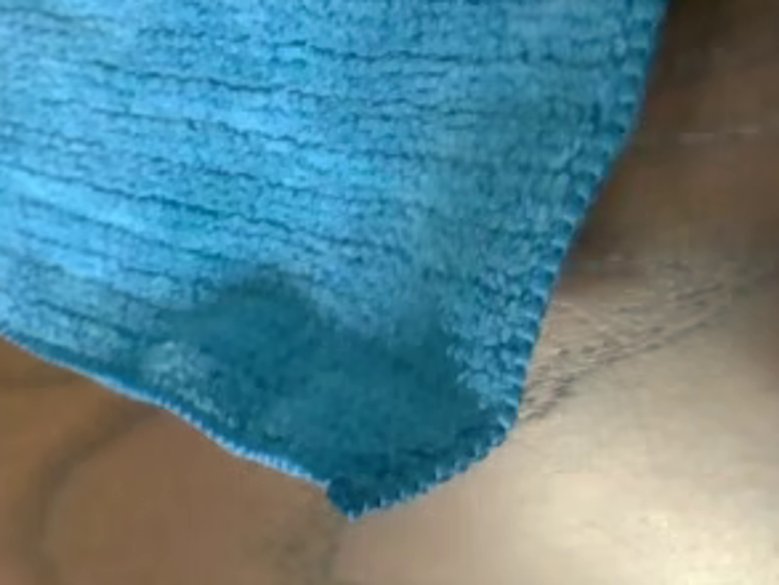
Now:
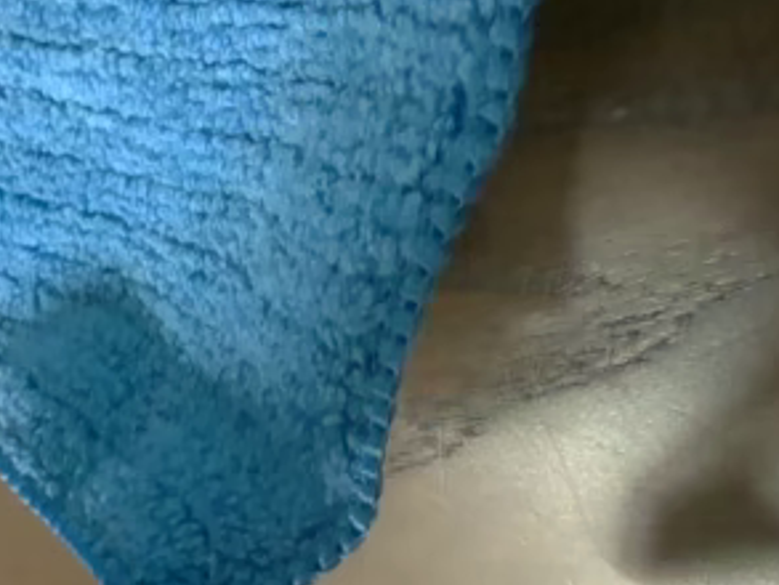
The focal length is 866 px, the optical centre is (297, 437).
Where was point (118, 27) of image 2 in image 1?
[304, 75]
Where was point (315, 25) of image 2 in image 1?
[470, 72]
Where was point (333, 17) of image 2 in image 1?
[486, 66]
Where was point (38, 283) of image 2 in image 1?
[197, 280]
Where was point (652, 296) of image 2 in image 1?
[715, 273]
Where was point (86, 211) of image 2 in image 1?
[253, 218]
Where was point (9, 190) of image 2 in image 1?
[185, 202]
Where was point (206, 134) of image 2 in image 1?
[369, 154]
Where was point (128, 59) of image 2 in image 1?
[309, 99]
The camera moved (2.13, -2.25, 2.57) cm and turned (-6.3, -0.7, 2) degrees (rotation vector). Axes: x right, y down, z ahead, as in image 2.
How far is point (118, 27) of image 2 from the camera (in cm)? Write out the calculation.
Match in image 1: (304, 75)
Lens distortion: small
Corrected for the turn = (304, 75) rotated by (6.3, 0.7, -2) degrees = (300, -43)
Disparity in x = 300 − 118 = 182 px
Pixels from centre = 300 − 297 = 3 px
Depth = (focal length × move right − pixels from centre × move ahead) / disparity = (866 × 2.13 − 3 × 2.57) / 182 = (1844.58 − 7.71) / 182 = 1836.87 / 182 = 10.1 cm
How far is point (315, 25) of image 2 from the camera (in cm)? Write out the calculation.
Match in image 1: (470, 72)
Lens distortion: small
Corrected for the turn = (470, 72) rotated by (6.3, 0.7, -2) degrees = (476, -54)
Disparity in x = 476 − 315 = 161 px
Pixels from centre = 476 − 297 = 179 px
Depth = (focal length × move right − pixels from centre × move ahead) / disparity = (866 × 2.13 − 179 × 2.57) / 161 = (1844.58 − 460.03) / 161 = 1384.55 / 161 = 8.6 cm
